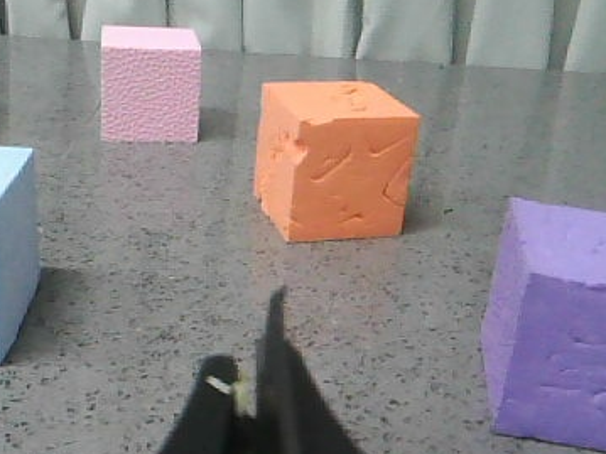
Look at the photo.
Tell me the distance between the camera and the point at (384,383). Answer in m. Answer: 0.299 m
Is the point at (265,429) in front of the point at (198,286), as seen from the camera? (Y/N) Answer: Y
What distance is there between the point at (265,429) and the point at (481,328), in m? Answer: 0.243 m
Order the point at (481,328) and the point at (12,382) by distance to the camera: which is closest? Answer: The point at (12,382)
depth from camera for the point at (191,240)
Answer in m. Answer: 0.389 m
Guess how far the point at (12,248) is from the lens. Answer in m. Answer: 0.293 m
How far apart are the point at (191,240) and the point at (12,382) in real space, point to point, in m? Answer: 0.127 m
